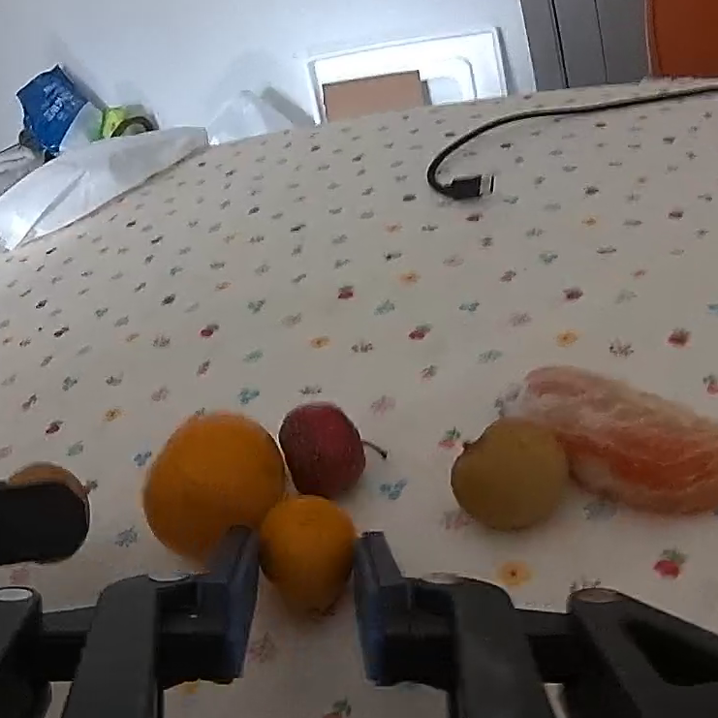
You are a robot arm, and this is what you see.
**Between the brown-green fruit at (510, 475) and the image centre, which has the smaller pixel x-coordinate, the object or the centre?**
The centre.

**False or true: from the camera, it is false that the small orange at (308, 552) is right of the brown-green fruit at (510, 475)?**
True.

